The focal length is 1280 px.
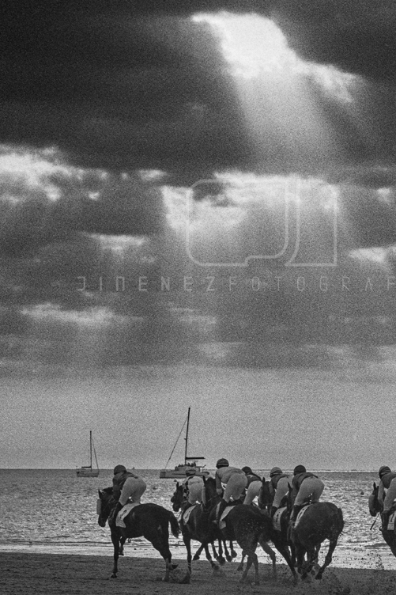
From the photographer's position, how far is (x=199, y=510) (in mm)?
29878

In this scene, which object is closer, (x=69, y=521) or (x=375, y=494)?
(x=375, y=494)

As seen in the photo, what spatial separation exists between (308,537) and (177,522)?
3562 millimetres

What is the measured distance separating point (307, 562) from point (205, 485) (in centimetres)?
335

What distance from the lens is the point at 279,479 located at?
28597 millimetres

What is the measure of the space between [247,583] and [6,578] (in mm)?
5336

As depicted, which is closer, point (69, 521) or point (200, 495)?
point (200, 495)

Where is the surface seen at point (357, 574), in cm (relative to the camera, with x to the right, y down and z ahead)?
(388, 670, 3137)

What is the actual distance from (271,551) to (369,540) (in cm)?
2616

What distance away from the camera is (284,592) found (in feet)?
85.1

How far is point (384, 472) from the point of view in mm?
27203

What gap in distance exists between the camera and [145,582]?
92.9 feet

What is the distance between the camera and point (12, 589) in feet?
84.7

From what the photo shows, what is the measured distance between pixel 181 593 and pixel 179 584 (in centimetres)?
246

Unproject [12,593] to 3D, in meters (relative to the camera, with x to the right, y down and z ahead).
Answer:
(-3.48, 5.56, 24.65)

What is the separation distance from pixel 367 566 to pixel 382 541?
56.0 ft

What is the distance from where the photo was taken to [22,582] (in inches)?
1088

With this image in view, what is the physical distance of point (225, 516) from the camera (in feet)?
91.3

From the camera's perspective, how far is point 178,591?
85.6 feet

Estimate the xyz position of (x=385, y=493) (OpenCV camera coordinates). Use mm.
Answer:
(3959, 4134, 27207)
